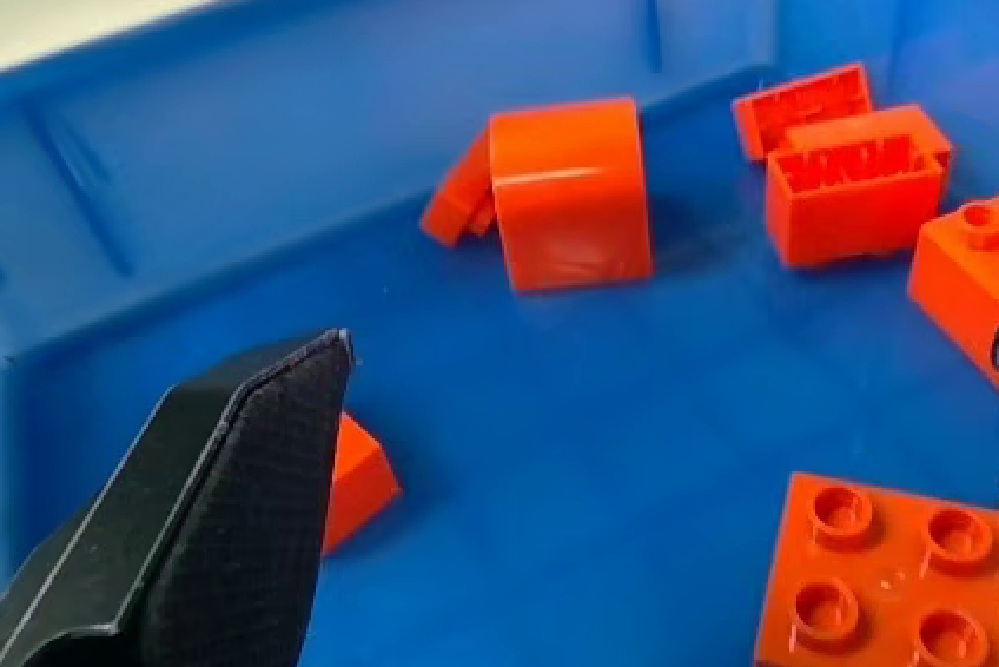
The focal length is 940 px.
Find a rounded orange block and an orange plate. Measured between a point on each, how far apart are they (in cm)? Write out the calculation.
Rounded orange block: pixel (566, 163), depth ≈ 19.7 cm
Orange plate: pixel (884, 616), depth ≈ 13.1 cm
Offset in the image plane ≈ 8.5 cm
Depth offset = 19.7 - 13.1 = 6.6 cm
Straight-line distance = √(offset in the image plane² + depth offset²) = √(8.5² + 6.6²) = 10.8 cm
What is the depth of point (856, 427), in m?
0.177
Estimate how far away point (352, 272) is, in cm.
22.3
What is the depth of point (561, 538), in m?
0.168
